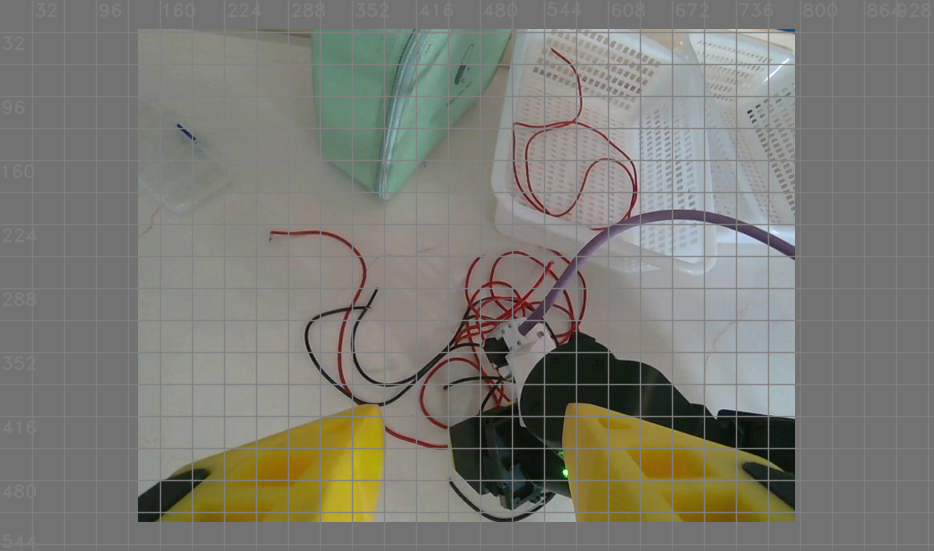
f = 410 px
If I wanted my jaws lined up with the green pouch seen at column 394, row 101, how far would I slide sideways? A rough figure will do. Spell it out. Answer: left by six centimetres
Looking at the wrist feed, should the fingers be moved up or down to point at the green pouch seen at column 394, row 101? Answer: up
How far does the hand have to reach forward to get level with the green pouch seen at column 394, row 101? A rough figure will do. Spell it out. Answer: twenty-seven centimetres
